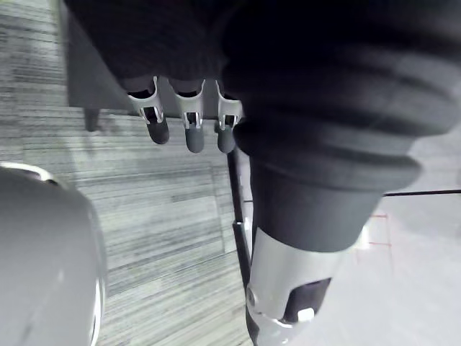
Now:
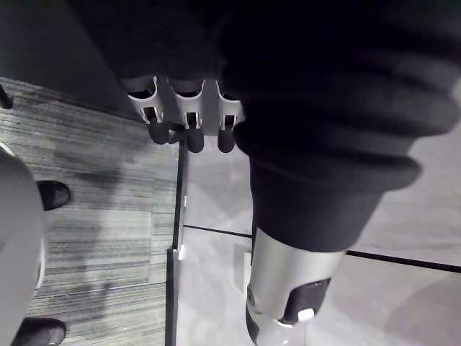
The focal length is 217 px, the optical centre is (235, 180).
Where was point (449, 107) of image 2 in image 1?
on the gripper
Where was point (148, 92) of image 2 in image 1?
on the gripper
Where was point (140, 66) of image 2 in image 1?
on the gripper
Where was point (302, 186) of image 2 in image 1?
on the gripper
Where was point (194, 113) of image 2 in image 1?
on the gripper
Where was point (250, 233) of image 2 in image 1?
hidden
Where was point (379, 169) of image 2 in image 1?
on the gripper
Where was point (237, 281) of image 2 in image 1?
hidden
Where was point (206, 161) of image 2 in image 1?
hidden
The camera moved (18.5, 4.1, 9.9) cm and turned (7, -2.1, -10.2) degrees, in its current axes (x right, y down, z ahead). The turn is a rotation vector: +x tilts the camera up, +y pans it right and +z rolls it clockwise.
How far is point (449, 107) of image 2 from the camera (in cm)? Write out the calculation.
Match in image 1: it moves with the camera, so can't triangulate
Estimated depth ≈ 4.5 cm
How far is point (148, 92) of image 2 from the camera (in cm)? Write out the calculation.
Match in image 1: it moves with the camera, so can't triangulate
Estimated depth ≈ 10.2 cm
